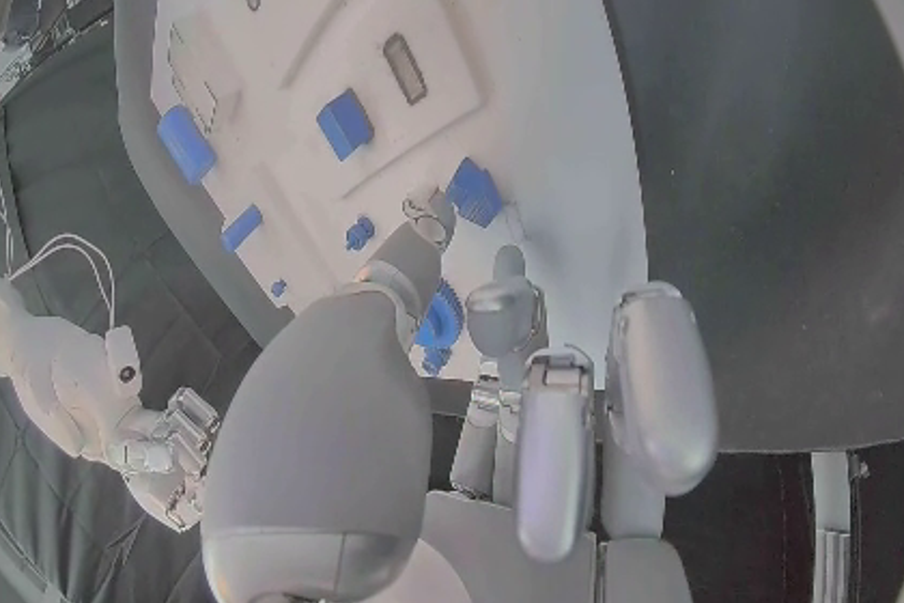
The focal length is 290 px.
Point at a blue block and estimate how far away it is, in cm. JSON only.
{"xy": [345, 123], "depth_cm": 12.0}
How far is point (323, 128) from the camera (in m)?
0.121
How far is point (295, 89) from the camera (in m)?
0.138
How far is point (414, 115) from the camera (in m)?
0.118
